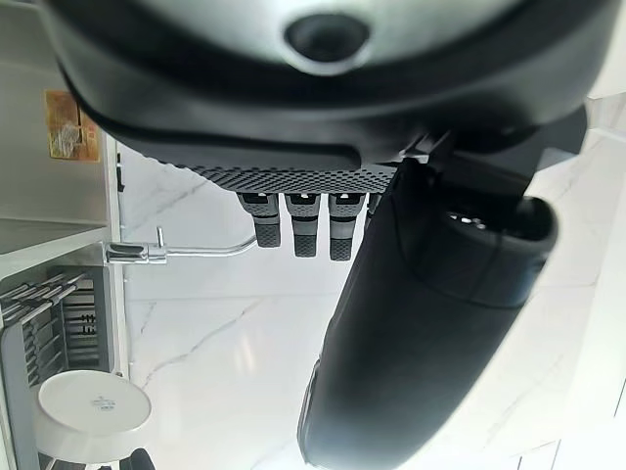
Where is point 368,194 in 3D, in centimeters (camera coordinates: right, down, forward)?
(2.1, -2.7, 15.2)

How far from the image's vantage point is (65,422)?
0.361 meters

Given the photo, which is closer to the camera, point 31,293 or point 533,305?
point 31,293

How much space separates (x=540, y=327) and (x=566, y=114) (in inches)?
49.28

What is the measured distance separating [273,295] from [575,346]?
1.164 meters

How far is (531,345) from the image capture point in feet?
3.421

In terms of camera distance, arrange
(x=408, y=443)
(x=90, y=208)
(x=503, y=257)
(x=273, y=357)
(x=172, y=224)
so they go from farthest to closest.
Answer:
(x=273, y=357), (x=172, y=224), (x=90, y=208), (x=408, y=443), (x=503, y=257)

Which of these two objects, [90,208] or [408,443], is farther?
[90,208]

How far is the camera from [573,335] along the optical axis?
1108 mm

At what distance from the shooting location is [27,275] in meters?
0.398

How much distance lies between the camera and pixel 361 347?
0.063m

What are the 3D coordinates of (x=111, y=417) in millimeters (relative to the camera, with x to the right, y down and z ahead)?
(-301, 237, 412)

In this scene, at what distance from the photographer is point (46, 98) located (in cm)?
46.6

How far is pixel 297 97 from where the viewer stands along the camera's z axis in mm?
49

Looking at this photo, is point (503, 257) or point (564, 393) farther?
point (564, 393)

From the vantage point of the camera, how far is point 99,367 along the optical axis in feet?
1.745

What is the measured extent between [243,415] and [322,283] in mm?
429

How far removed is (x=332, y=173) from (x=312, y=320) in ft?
2.622

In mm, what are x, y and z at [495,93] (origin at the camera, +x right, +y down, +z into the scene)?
(26, -24, 46)

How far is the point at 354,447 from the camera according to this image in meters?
0.075

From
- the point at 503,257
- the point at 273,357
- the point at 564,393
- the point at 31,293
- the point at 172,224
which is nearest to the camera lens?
the point at 503,257

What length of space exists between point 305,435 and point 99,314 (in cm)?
58.8

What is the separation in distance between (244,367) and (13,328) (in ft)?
2.000
